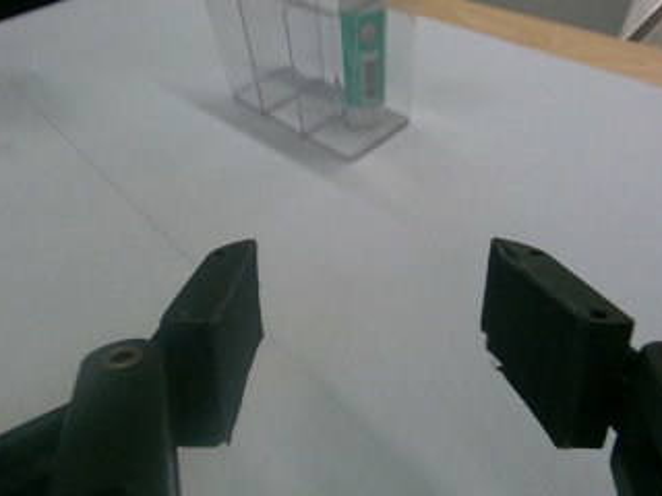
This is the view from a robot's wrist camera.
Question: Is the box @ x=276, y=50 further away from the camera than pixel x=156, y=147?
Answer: Nope.

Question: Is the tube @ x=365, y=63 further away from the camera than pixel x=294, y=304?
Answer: Yep.

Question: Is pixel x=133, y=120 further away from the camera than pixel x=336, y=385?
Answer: Yep.

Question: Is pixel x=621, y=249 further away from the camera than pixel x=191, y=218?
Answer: Nope.

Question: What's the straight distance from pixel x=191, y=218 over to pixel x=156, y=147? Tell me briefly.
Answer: Around 8 cm.

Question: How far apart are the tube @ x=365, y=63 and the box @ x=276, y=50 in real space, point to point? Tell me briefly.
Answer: Close to 5 cm.

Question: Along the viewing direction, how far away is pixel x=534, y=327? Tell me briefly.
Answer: Depth: 8 cm.

